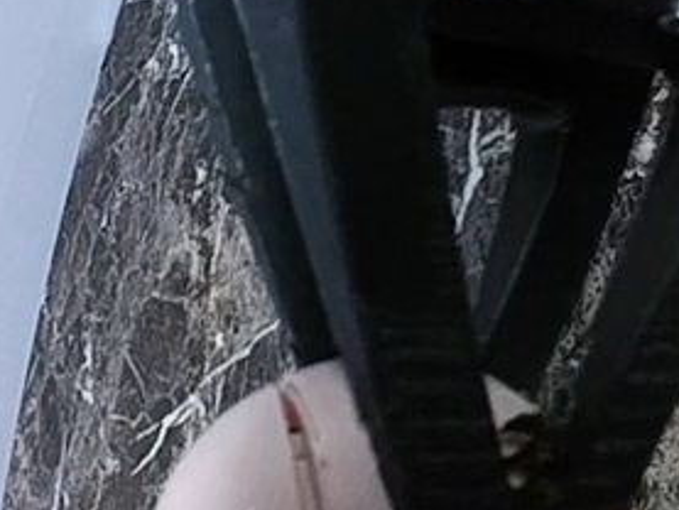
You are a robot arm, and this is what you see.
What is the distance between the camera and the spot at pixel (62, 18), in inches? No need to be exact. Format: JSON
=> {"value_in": 25}
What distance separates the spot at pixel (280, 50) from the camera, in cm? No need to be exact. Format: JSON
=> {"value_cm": 6}
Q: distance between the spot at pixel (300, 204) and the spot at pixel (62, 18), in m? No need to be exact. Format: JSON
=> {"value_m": 0.65}
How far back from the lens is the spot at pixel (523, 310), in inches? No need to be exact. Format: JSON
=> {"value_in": 4}
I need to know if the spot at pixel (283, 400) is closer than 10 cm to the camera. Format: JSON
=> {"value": true}
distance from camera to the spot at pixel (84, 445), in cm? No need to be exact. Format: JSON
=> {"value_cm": 55}
